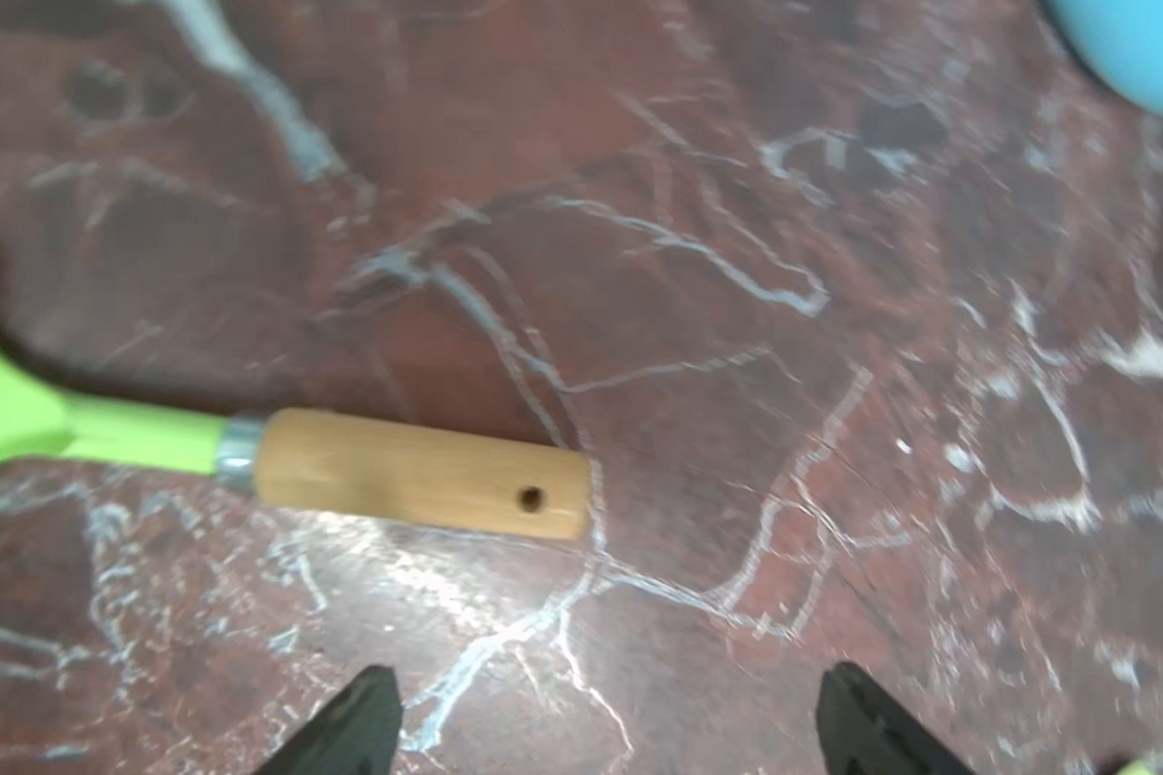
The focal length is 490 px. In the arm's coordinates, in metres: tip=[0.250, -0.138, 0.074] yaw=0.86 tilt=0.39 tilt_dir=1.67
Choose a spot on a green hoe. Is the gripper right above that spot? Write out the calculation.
Green hoe: at (331, 462)
Spot straight below the gripper: (552, 538)
Gap right in the image ~ -0.055 m
Gap up in the image ~ 0.033 m
Image right, in the arm's axes = (cos(yaw), sin(yaw)) = (cos(0.86), sin(0.86)) = (0.652, 0.758)
Image up, in the arm's axes = (-sin(yaw), cos(yaw)) = (-0.758, 0.652)
Move = gap right * image right + gap up * image up = -0.055 * (0.652, 0.758) + 0.033 * (-0.758, 0.652) = (-0.061, -0.020) m
Target = tip + move = (0.250, -0.138) + (-0.061, -0.020) = (0.189, -0.158) m
Distance to move = sqrt((-0.061)**2 + (-0.020)**2) = 0.064 m
Lined up (within 0.02 m)? 0.064 >= 0.02, so no
